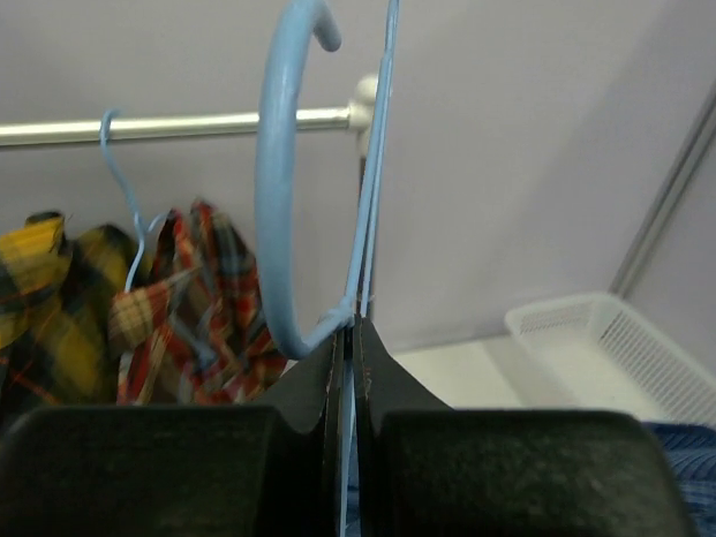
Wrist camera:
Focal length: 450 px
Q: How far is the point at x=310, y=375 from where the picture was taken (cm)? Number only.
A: 9.5
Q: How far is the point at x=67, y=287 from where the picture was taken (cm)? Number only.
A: 41.2
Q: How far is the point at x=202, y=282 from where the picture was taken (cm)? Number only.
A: 48.4
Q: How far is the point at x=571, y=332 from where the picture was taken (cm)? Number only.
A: 90.2
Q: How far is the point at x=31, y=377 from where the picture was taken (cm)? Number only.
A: 33.6
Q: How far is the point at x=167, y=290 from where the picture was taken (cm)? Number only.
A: 36.1
